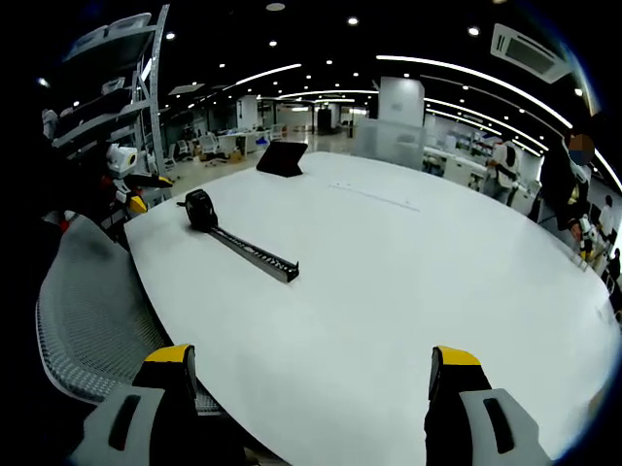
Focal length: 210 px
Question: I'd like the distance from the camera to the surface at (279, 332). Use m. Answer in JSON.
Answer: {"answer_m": 0.22}

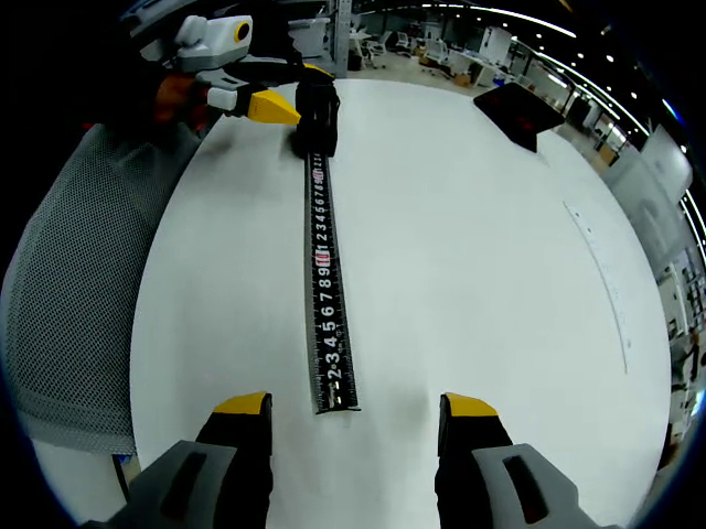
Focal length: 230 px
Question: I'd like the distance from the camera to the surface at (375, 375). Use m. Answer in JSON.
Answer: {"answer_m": 0.14}

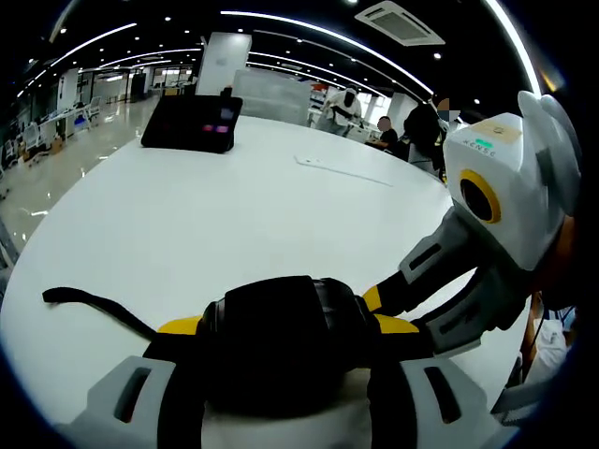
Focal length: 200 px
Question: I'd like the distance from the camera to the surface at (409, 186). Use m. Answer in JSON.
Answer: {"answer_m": 0.63}

